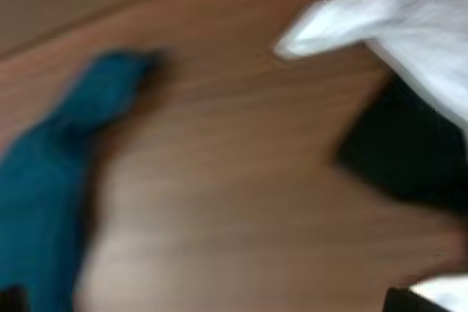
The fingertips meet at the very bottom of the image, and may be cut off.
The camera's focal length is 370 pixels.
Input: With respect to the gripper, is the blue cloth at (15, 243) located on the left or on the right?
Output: left
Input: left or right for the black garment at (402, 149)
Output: right
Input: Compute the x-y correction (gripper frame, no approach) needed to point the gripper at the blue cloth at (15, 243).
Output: left by 18.7 cm and down by 13.4 cm
